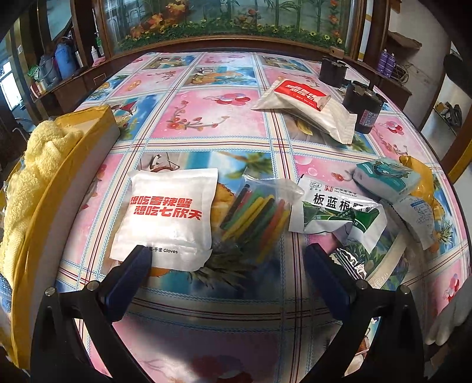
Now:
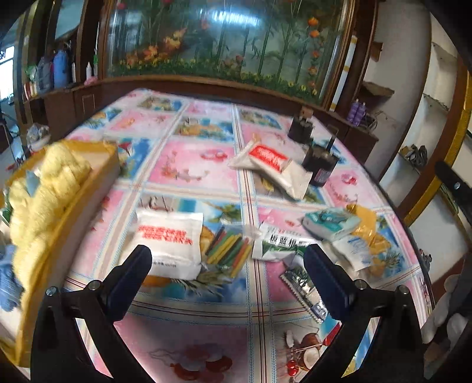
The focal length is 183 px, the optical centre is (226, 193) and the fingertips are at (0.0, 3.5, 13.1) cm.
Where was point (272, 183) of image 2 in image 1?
[309, 125]
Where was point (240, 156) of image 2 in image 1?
[266, 96]
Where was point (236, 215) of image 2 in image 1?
[265, 166]
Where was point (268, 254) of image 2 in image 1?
[312, 224]
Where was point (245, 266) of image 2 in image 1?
[279, 243]
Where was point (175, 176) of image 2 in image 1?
[185, 127]
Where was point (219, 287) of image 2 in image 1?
[240, 276]
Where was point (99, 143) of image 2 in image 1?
[93, 109]
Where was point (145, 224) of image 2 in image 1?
[139, 193]
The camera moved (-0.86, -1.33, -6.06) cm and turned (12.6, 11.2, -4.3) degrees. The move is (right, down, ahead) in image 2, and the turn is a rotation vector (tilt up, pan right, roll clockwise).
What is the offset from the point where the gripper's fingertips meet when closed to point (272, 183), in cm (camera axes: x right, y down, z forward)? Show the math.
Match in image 1: (309, 125)
Lens distortion: too large to triangulate
Depth ≈ 28.6 cm
Right of the camera ≈ 7.3 cm
Down from the camera ≈ -1.7 cm
Offset = (right, down, depth) − fingertips = (7.3, -1.7, 28.6) − (0.0, 3.5, 13.1) = (7.3, -5.2, 15.5) cm
Is that point where the fingertips would close? no
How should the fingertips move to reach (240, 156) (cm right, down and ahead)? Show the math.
Match in image 1: (266, 96)
Lens distortion: too large to triangulate
Depth ≈ 29.9 cm
Right of the camera = (x − centre x) × depth ÷ focal length = (240 − 226) × 29.9 ÷ 183 = 2.3 cm
Down from the camera = (y − centre y) × depth ÷ focal length = (156 − 193) × 29.9 ÷ 183 = -6.0 cm
Offset = (right, down, depth) − fingertips = (2.3, -6.0, 29.9) − (0.0, 3.5, 13.1) = (2.3, -9.5, 16.8) cm
Is that point where the fingertips would close? no
